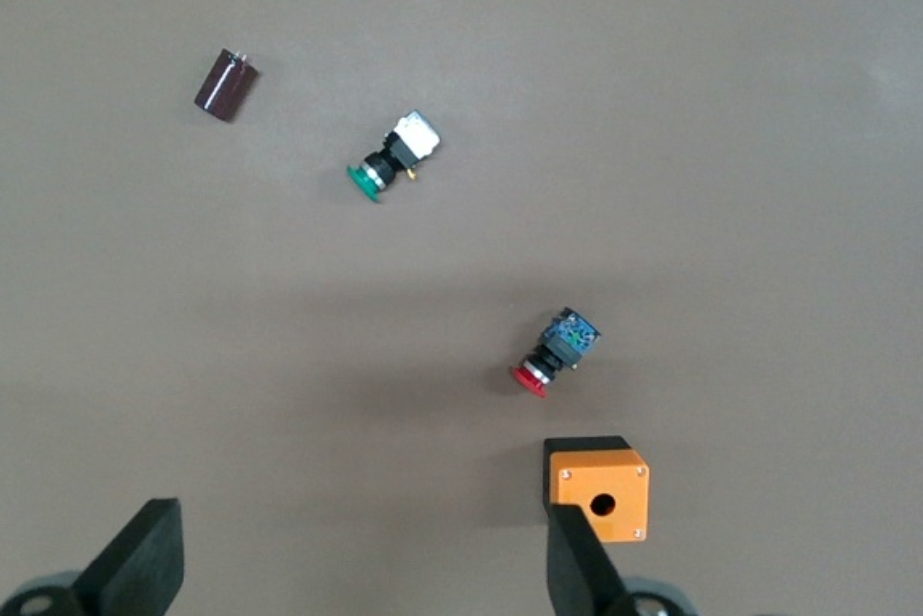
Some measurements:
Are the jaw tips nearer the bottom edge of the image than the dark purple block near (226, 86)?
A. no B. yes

B

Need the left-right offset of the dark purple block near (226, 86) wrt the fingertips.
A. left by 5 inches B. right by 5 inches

A

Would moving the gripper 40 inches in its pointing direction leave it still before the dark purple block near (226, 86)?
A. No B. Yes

A

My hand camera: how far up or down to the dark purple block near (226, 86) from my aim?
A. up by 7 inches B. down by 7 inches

A

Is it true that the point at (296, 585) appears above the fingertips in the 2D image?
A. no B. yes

A

